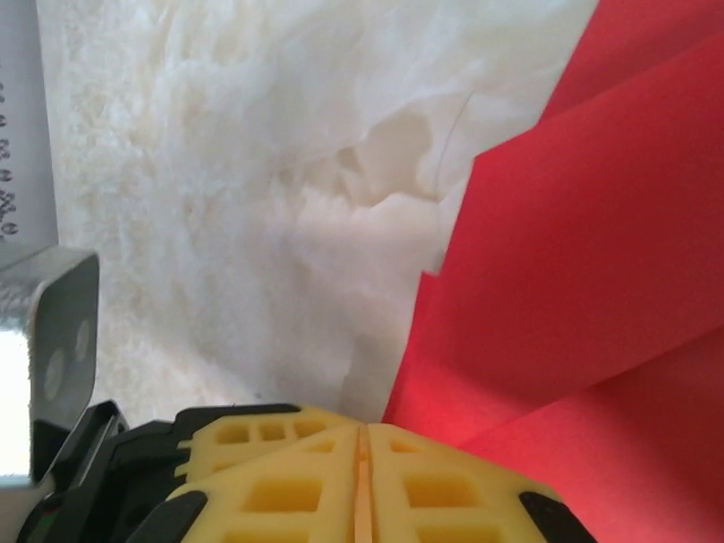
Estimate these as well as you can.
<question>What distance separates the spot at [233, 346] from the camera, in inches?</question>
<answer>Estimated at 8.6 in.</answer>
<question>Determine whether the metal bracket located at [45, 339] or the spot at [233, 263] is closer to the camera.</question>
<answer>I'd say the metal bracket located at [45, 339].</answer>
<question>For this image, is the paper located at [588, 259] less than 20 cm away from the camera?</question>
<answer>Yep</answer>
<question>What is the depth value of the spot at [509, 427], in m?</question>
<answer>About 0.111 m from the camera.</answer>
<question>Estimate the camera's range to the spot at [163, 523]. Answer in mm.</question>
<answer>I'd say 56 mm.</answer>
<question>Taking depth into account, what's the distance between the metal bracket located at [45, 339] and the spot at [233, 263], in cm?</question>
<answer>The distance is about 13.2 cm.</answer>
